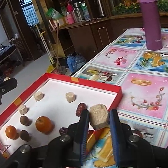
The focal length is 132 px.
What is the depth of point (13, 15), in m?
2.719
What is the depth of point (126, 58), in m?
0.433
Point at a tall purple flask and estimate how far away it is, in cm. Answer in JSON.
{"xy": [150, 18], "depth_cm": 37.5}
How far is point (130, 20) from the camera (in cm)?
127.9
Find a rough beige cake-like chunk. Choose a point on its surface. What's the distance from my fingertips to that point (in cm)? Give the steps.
Where the fingertips would meet: pixel (99, 117), depth ≈ 12.9 cm
Rough beige cake-like chunk: pixel (97, 116), depth ≈ 12.2 cm
Ahead = object depth − fingertip depth = 12.2 − 12.9 = -0.7 cm
Right of the fingertips ≈ -0.2 cm
Down from the fingertips ≈ -0.3 cm
Total distance = √(ahead² + right² + down²) = √((-0.7)² + (-0.2)² + (-0.3)²) = 0.8 cm
